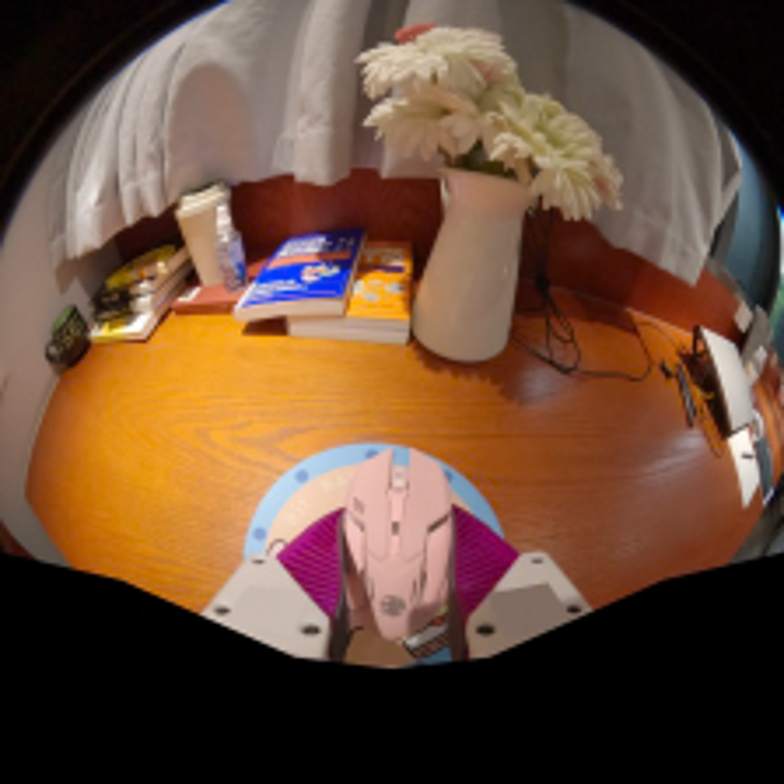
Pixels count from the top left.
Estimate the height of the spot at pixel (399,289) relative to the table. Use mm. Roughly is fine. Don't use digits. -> thirty-nine millimetres
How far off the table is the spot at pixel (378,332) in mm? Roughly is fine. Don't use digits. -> sixteen millimetres
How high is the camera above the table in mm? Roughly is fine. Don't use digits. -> two hundred fifty-four millimetres
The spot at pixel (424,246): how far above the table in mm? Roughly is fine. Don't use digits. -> thirty-six millimetres
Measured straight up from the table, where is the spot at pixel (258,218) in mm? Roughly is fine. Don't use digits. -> eighty-nine millimetres
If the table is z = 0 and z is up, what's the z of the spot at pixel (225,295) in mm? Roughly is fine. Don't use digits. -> twenty-five millimetres
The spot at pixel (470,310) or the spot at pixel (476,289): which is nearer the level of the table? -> the spot at pixel (470,310)
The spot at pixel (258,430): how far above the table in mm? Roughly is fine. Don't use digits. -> zero millimetres
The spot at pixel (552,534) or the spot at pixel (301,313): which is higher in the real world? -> the spot at pixel (301,313)
